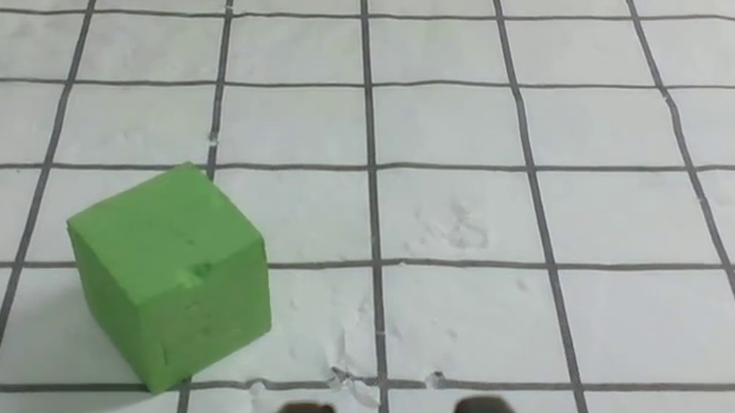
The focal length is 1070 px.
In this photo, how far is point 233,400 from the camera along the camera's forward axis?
264 millimetres

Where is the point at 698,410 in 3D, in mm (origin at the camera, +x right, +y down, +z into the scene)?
(82, 50, 267)

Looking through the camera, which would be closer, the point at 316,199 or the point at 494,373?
the point at 494,373

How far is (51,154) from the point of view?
1.077ft

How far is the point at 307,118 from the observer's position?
345 mm

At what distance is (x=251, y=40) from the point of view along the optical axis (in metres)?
0.375

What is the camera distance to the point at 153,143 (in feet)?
1.094

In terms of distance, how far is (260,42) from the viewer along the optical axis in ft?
1.230

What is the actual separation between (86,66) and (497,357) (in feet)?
0.578

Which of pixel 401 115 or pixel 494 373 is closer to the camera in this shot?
pixel 494 373

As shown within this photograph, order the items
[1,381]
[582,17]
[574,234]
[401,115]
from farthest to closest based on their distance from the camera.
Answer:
[582,17] → [401,115] → [574,234] → [1,381]

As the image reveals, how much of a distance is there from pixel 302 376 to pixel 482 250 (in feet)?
0.221

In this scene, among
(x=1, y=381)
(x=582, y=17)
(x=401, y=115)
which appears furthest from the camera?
(x=582, y=17)

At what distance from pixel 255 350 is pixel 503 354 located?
0.210 feet

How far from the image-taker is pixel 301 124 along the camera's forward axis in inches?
13.49

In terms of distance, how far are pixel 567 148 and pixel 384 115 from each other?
5.9 cm

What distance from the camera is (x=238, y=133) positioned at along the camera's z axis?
339mm

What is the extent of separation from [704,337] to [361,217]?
0.327 ft

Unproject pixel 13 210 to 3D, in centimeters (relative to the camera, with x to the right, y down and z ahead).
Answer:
(-10.3, 0.1, 31.0)

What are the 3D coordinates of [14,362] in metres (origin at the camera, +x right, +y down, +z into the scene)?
(-0.089, 0.039, 0.270)

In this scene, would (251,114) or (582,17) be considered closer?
(251,114)

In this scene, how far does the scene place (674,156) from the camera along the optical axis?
0.337 meters

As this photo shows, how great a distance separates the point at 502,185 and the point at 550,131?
0.031m
